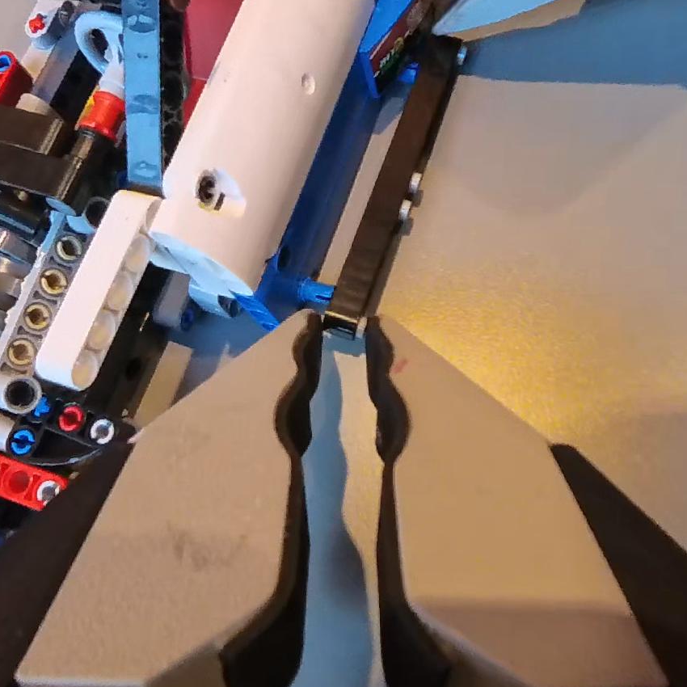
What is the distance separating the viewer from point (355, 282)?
15.3cm

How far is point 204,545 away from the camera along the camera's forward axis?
78 mm

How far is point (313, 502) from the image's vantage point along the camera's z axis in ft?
0.488

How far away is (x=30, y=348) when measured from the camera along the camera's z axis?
13.3cm

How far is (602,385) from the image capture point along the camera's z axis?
146 mm
